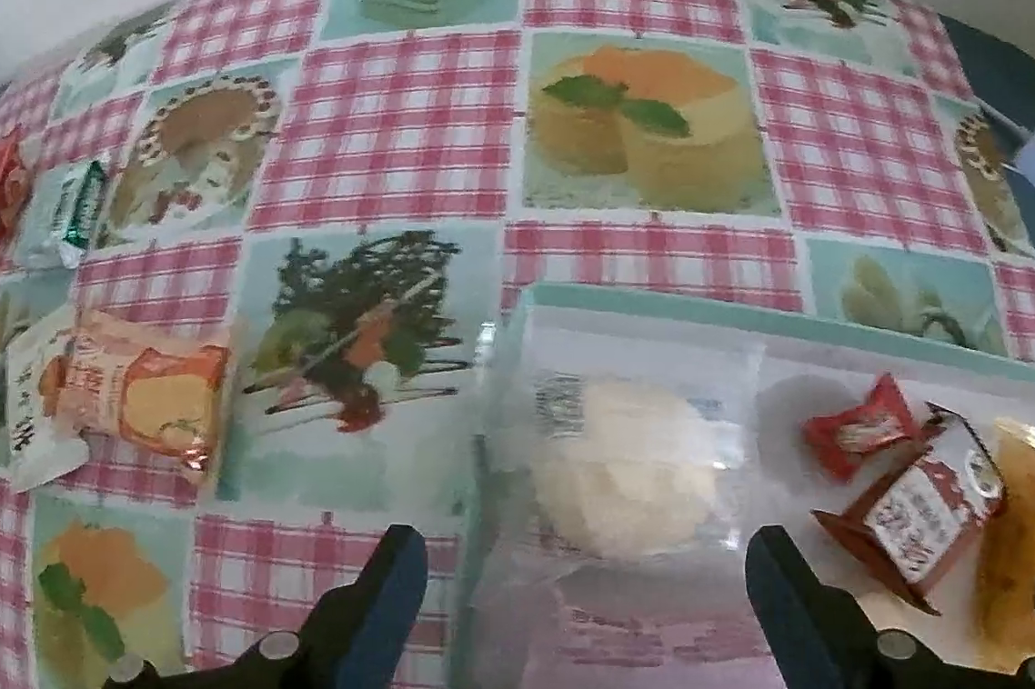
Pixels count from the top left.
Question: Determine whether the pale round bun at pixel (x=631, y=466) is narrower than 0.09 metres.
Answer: yes

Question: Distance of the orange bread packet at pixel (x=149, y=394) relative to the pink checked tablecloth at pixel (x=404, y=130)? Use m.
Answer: 0.159 metres

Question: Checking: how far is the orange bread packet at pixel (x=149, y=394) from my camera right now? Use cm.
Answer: 15.7 centimetres

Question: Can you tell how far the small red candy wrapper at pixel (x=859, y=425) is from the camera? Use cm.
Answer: 18.2 centimetres

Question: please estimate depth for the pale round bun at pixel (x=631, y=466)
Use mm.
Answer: 145 millimetres

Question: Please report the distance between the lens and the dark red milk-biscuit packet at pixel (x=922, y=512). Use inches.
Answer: 6.4 inches

